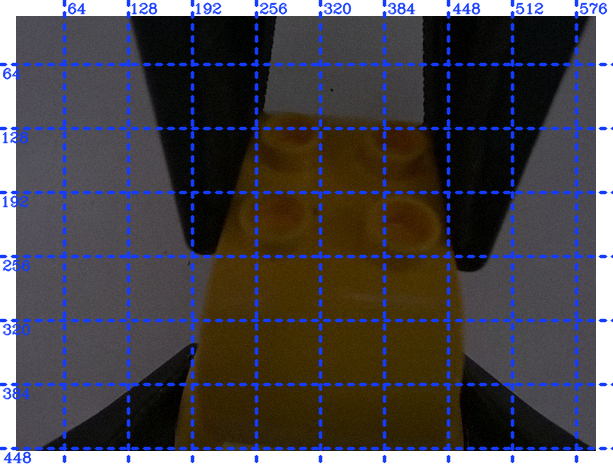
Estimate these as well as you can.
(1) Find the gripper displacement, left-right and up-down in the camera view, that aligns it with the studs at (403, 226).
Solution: right by 1.2 centimetres / up by 5.2 centimetres
